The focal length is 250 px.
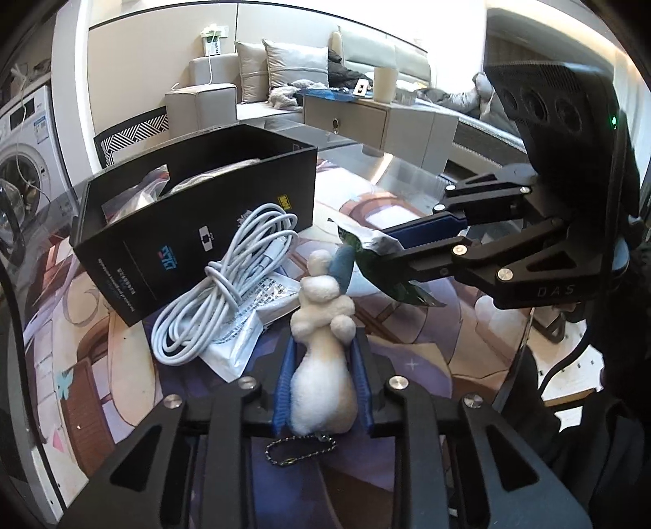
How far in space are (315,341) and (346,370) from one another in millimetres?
19

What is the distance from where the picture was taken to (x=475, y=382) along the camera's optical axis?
127 millimetres

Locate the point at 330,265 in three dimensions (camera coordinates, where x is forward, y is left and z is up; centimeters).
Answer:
(12.9, -0.3, 0.3)

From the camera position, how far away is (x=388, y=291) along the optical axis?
14.3 cm

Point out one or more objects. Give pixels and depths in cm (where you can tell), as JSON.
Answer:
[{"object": "coiled white cable", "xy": [228, 285]}, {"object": "white plush toy", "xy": [322, 366], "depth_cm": 10.1}, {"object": "flat white packet", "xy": [240, 334], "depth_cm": 12.9}, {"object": "sofa", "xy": [201, 107], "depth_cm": 76.0}, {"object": "open black box", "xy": [195, 228], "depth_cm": 13.9}]

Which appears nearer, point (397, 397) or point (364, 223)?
point (397, 397)

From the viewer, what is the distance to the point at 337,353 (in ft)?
0.351

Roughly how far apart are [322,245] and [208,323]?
0.114 metres

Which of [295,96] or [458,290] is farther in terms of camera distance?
[295,96]

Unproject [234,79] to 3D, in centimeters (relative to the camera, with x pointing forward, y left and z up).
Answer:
(119.7, 58.1, 124.6)

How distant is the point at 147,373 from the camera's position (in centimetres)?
11.5

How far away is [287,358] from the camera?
97mm

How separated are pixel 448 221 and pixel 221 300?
13.9 centimetres

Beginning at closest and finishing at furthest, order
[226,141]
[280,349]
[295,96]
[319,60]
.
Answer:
[280,349]
[226,141]
[295,96]
[319,60]

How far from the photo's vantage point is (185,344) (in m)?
0.118

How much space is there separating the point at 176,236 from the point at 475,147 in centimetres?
180.4

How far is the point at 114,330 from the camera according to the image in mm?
129

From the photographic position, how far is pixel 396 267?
0.427 feet
